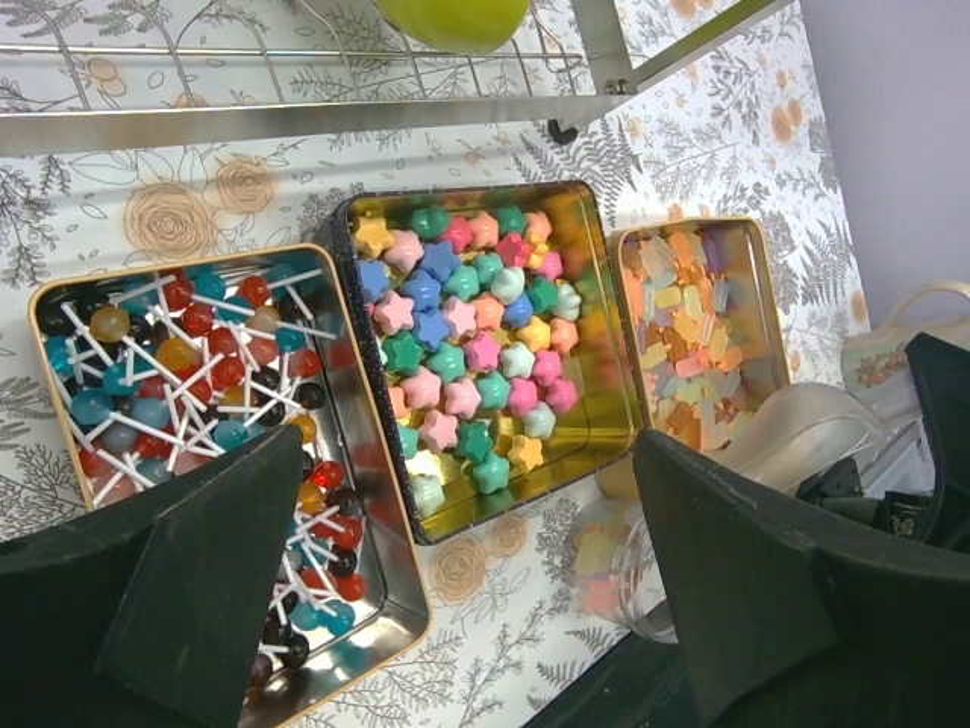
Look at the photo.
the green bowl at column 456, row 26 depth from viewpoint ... 271 mm
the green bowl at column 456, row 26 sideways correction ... left 7 mm
